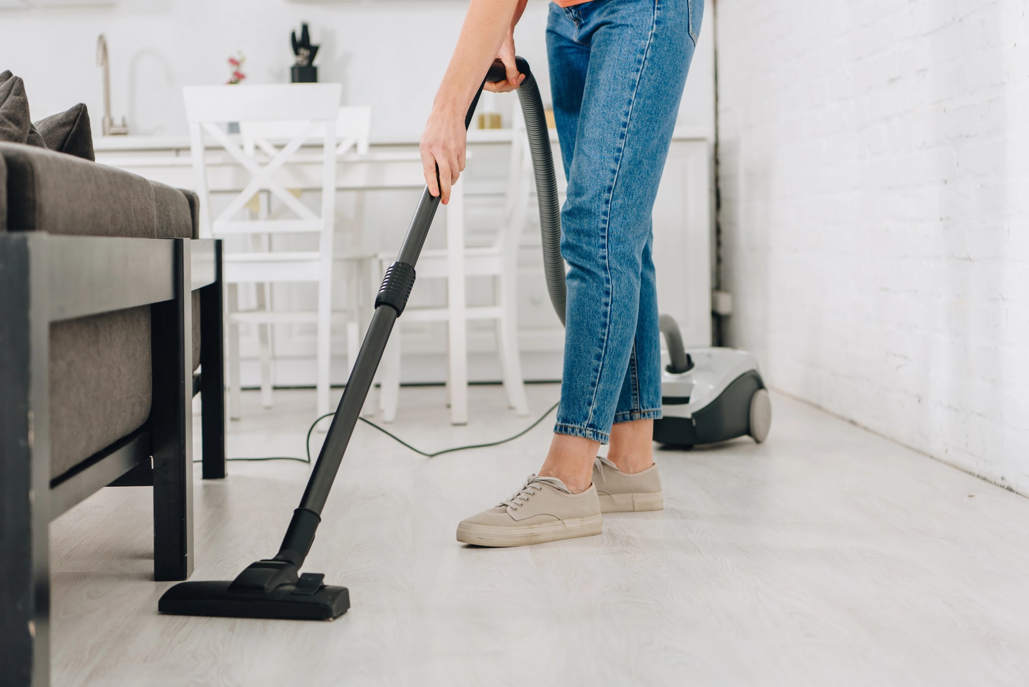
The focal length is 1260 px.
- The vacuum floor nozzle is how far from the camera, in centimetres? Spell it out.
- One hundred eighty-six centimetres
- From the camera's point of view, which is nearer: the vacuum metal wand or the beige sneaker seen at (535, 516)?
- The vacuum metal wand
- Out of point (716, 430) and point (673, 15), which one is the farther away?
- Point (716, 430)
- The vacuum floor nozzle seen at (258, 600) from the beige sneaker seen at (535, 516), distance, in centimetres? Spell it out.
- Fifty-five centimetres
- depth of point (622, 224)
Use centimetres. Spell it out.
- Two hundred twenty-one centimetres
